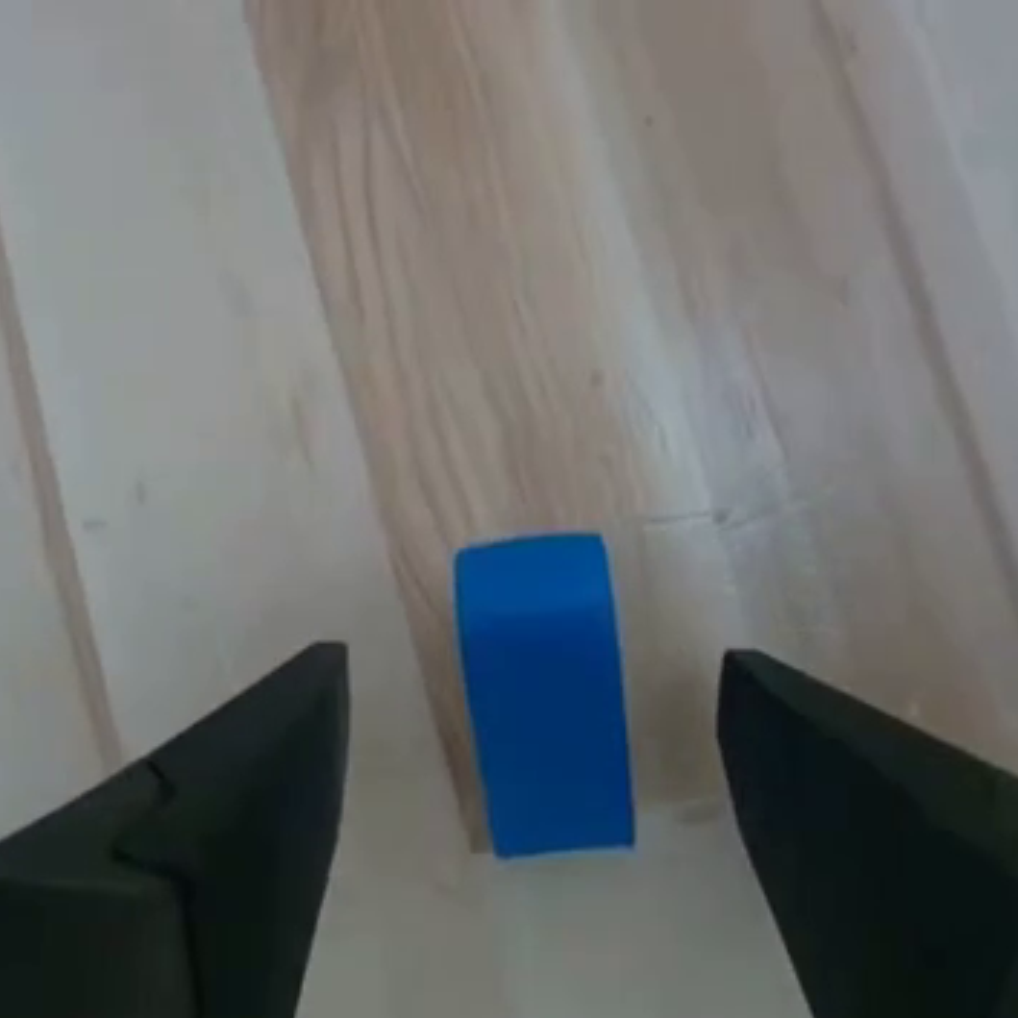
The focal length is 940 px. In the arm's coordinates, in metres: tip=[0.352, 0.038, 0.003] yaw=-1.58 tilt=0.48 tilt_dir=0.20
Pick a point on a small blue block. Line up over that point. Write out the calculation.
Small blue block: at (540, 693)
Spot straight below the gripper: (541, 681)
Offset right in the image ≈ 0.000 m
Offset up in the image ≈ -0.001 m
Image right, in the arm's axes = (cos(yaw), sin(yaw)) = (cos(-1.58), sin(-1.58)) = (-0.009, -1.000)
Image up, in the arm's axes = (-sin(yaw), cos(yaw)) = (1.000, -0.009)
Move = offset right × image right + offset up × image up = 0.000 × (-0.009, -1.000) + (-0.001) × (1.000, -0.009) = (-0.001, 0.000) m
Target = tip + move = (0.352, 0.038) + (-0.001, 0.000) = (0.351, 0.038) m
Length of the move = √((-0.001)² + 0.000²) = 0.001 m
Already lined up (within 0.02 m)? 0.001 < 0.02, so yes
